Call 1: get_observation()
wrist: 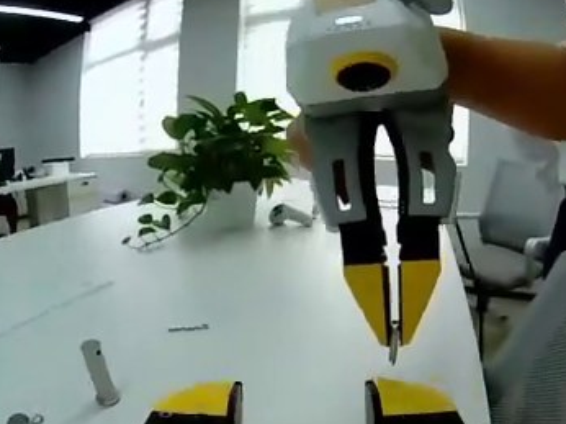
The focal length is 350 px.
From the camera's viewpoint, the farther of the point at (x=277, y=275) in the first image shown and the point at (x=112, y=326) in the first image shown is the point at (x=277, y=275) in the first image shown.
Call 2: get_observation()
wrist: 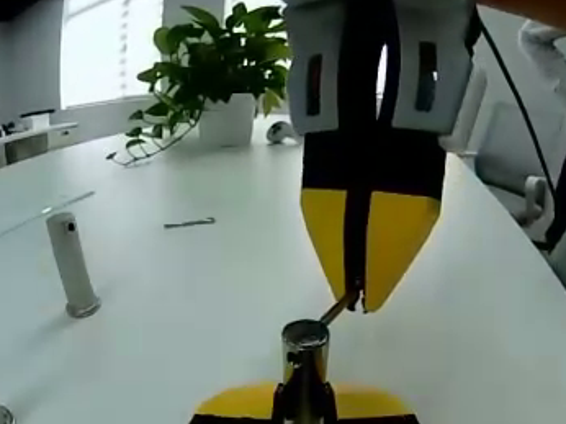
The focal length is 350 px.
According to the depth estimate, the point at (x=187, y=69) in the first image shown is 2808 millimeters from the camera.
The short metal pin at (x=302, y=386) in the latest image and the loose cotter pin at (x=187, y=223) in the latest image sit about 266 millimeters from each other.
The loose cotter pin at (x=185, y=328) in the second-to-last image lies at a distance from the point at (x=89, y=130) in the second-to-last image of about 4045 millimeters.
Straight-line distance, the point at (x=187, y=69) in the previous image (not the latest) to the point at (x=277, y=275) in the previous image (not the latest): 2745 millimeters.
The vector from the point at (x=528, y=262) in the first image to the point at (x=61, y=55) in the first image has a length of 5363 millimeters.
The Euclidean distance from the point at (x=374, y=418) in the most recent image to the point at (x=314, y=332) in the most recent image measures 32 millimeters.
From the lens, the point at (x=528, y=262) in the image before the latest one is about 1245 millimeters away.
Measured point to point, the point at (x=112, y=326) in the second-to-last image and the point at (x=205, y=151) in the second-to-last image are 508 millimeters apart.
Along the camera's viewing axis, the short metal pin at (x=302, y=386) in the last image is 96 millimeters out.
